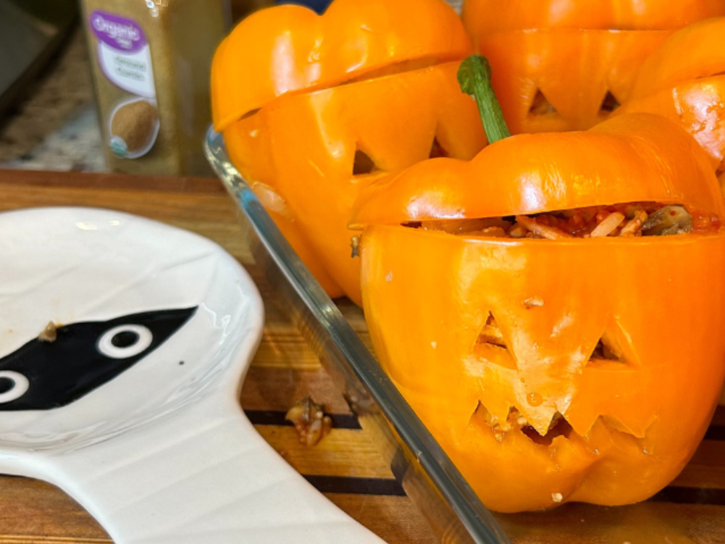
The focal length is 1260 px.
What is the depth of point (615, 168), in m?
0.282
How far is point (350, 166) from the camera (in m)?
0.350
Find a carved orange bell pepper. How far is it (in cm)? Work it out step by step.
Location: (555, 306)
Edge pixels: (474, 58), (620, 503)
Apparent size = sqrt((620 - 474)**2 + (503 - 58)**2) = 468 px
Physical size ~ 10.7 cm
Distance from the camera = focal length * physical size / apparent size = 1260 * 10.7 / 468 = 28.8 cm
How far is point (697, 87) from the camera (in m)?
0.321
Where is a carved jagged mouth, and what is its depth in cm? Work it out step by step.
Location: (554, 427)
Edge pixels: (471, 421), (642, 439)
Apparent size = sqrt((642 - 471)**2 + (439 - 421)**2) = 172 px
Physical size ~ 4.0 cm
Distance from the camera = focal length * physical size / apparent size = 1260 * 4.0 / 172 = 29.3 cm
